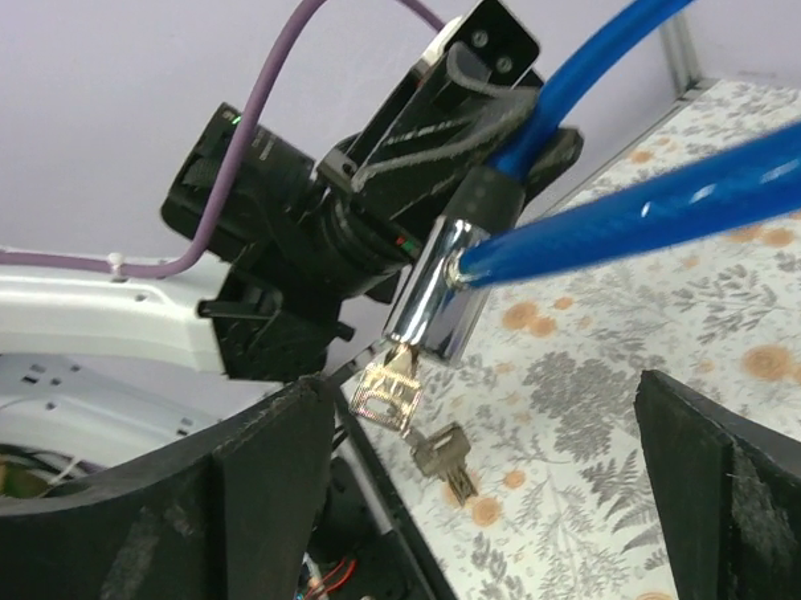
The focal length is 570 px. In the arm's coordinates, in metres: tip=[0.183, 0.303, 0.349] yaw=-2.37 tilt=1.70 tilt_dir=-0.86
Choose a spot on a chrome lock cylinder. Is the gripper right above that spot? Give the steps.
Chrome lock cylinder: at (440, 292)
Going straight down, the gripper lands: below the picture
Error right in the picture ≈ -0.007 m
Error up in the picture ≈ 0.028 m
Picture right, in the arm's axes = (cos(yaw), sin(yaw)) = (cos(-2.37), sin(-2.37)) = (-0.717, -0.697)
Picture up, in the arm's axes = (-sin(yaw), cos(yaw)) = (0.697, -0.717)
Move = error right · picture right + error up · picture up = -0.007 · (-0.717, -0.697) + 0.028 · (0.697, -0.717) = (0.025, -0.015) m
Target = tip + move = (0.183, 0.303) + (0.025, -0.015) = (0.208, 0.288) m
Length of the move = √(0.025² + (-0.015)²) = 0.029 m
Lined up (within 0.02 m)? 0.029 ≥ 0.02, so no
